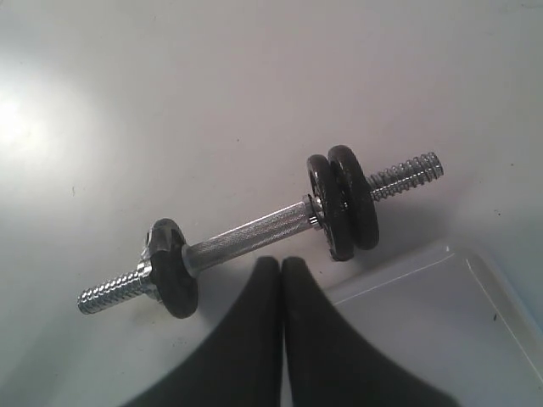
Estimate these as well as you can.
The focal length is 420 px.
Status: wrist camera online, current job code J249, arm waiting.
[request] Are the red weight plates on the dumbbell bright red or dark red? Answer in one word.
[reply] Black
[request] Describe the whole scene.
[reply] A dumbbell with a metal bar lies on a pale, smooth surface, with one black weight plate at one end and two at the other. Part of a pale tray is visible at the lower right. The dark tip of a gripper reaches in from the bottom edge.
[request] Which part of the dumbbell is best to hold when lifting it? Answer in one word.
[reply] Handle
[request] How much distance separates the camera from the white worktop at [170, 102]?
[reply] 23.4 inches
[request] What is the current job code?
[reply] J249
